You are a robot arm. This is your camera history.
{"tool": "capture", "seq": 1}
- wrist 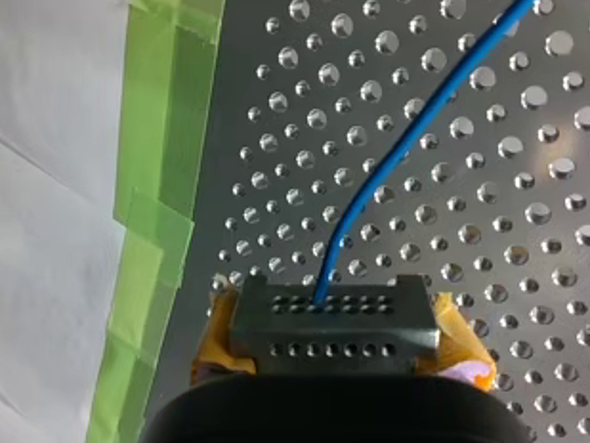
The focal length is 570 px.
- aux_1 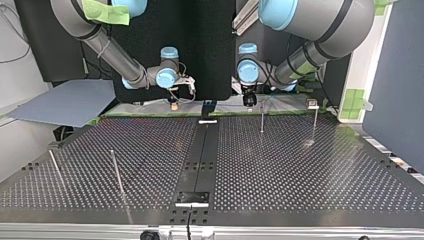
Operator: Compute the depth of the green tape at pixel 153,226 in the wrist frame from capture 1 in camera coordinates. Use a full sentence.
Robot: The green tape at pixel 153,226 in the wrist frame from capture 1 appears at a camera distance of 0.322 metres.
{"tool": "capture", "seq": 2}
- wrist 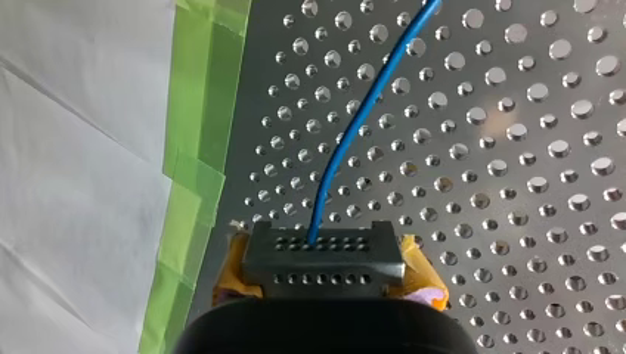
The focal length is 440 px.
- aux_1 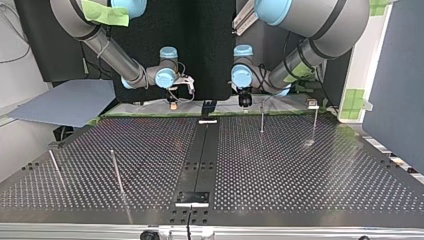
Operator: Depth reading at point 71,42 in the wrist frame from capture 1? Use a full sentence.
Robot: Looking through the camera, point 71,42 in the wrist frame from capture 1 is about 0.303 metres away.
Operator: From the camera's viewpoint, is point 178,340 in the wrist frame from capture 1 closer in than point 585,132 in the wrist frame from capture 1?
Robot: Nope
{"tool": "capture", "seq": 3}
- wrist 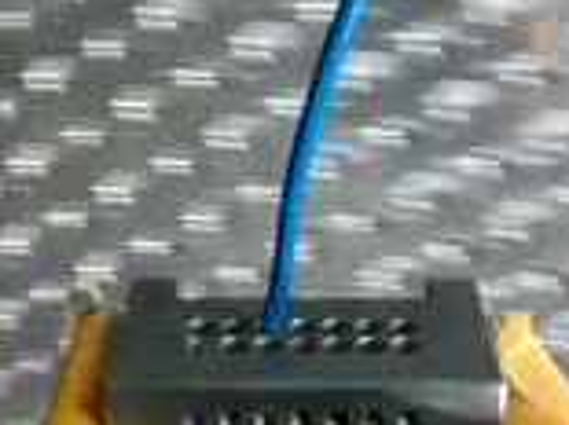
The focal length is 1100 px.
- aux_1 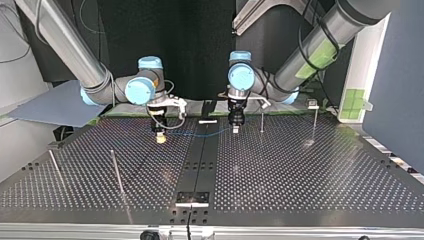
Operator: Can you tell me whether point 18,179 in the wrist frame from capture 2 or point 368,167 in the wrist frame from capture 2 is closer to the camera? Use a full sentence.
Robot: Between point 18,179 in the wrist frame from capture 2 and point 368,167 in the wrist frame from capture 2, the lens is nearest to point 368,167 in the wrist frame from capture 2.
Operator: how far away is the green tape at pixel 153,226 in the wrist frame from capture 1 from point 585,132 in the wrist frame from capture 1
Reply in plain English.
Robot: Straight-line distance, point 585,132 in the wrist frame from capture 1 to the green tape at pixel 153,226 in the wrist frame from capture 1: 0.220 metres.
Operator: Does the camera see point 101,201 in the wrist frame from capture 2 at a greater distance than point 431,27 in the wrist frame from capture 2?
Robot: Yep
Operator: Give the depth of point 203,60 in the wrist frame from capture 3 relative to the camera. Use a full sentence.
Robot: From the lens, point 203,60 in the wrist frame from capture 3 is about 0.218 metres away.
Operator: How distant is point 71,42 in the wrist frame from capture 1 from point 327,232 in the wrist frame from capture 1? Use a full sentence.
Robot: The direct distance between point 327,232 in the wrist frame from capture 1 and point 71,42 in the wrist frame from capture 1 works out to 0.164 metres.
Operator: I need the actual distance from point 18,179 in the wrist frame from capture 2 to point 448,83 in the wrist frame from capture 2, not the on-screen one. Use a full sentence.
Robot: The Euclidean distance from point 18,179 in the wrist frame from capture 2 to point 448,83 in the wrist frame from capture 2 measures 0.417 metres.
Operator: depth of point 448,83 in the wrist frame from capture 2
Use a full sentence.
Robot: Looking through the camera, point 448,83 in the wrist frame from capture 2 is about 0.218 metres away.
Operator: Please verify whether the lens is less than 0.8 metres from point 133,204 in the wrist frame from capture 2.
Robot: Yep
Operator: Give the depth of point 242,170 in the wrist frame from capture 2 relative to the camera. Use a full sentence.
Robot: Point 242,170 in the wrist frame from capture 2 is at a depth of 0.294 metres.
